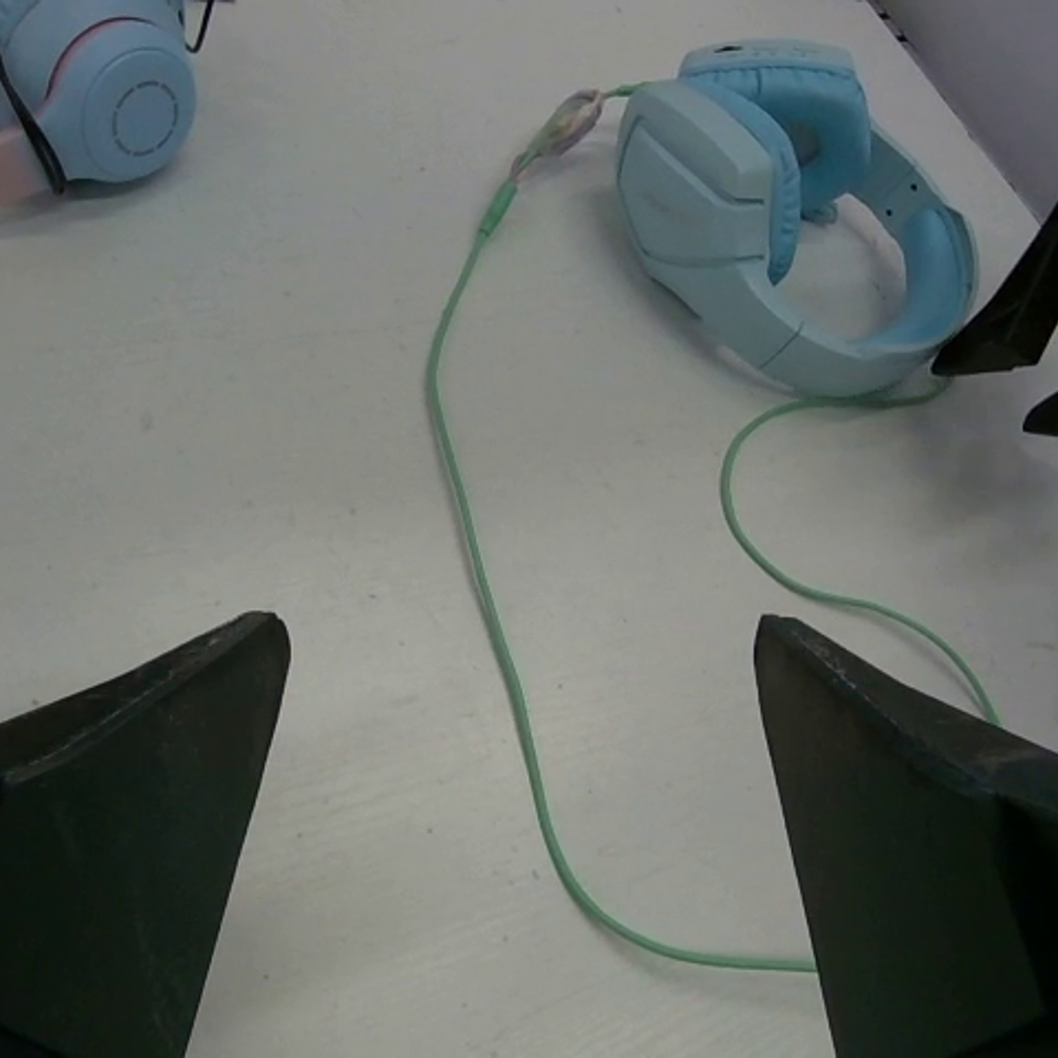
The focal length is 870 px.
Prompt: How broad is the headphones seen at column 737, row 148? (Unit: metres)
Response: 0.195 metres.

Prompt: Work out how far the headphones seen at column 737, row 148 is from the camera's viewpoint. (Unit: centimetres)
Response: 39.6 centimetres.

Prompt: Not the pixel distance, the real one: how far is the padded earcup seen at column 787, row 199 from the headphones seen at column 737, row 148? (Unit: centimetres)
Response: 3.3 centimetres.

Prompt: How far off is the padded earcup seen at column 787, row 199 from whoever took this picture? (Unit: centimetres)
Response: 40.1 centimetres.

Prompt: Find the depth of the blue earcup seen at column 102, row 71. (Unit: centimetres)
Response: 34.1 centimetres.

